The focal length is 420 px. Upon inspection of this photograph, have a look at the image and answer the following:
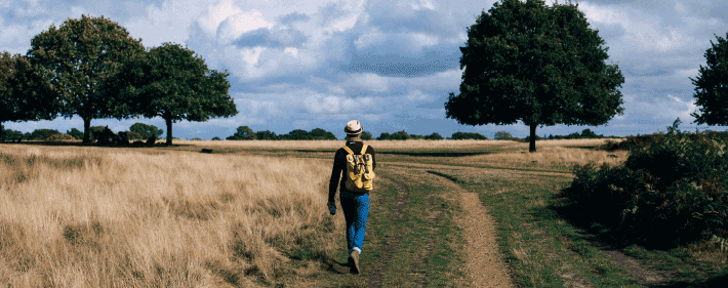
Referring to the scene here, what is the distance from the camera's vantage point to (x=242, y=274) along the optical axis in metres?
6.19

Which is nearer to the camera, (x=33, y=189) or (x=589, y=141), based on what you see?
(x=33, y=189)

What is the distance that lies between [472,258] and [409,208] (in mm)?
5004

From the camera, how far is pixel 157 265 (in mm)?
5910

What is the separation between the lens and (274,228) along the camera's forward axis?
8688 millimetres

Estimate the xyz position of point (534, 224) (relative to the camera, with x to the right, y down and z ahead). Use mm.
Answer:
(4018, 1907, 10000)

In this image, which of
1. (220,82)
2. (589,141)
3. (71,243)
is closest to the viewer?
(71,243)

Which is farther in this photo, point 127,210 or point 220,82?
point 220,82

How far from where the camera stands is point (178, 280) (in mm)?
5316

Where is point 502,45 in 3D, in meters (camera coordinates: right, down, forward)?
(10.92, -7.74, 33.41)

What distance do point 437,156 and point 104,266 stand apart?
3525cm

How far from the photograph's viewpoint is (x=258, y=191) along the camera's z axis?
41.8 ft

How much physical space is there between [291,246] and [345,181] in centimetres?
214

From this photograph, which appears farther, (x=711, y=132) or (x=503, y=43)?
(x=503, y=43)

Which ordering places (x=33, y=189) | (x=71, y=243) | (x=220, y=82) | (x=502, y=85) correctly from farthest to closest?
1. (x=220, y=82)
2. (x=502, y=85)
3. (x=33, y=189)
4. (x=71, y=243)

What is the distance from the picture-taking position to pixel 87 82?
4525 cm

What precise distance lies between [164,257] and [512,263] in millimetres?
5323

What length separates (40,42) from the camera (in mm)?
46125

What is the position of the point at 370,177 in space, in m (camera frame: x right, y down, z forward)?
(0.10, 0.51, 6.46)

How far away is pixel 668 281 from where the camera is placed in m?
6.29

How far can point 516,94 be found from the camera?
3284 cm

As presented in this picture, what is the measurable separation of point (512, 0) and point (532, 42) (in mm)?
4624

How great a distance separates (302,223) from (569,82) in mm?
31301
